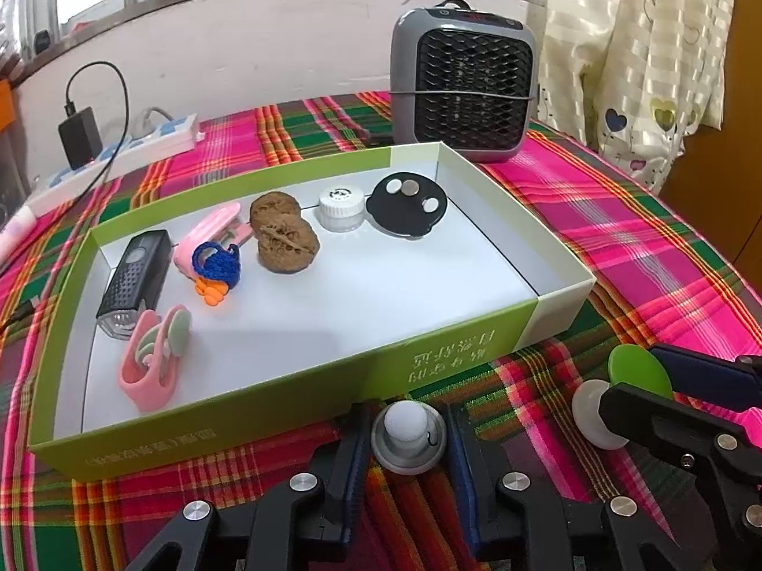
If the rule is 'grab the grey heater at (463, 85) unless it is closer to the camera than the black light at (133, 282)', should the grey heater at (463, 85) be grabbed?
Yes
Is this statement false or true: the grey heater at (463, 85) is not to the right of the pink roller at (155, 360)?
False
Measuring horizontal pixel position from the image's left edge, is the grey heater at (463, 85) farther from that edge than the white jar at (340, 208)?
Yes
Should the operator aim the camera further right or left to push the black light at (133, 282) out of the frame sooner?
Right
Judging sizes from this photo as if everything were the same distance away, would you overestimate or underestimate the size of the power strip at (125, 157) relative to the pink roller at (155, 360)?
Underestimate
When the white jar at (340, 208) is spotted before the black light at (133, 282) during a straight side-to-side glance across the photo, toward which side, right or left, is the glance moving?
Left
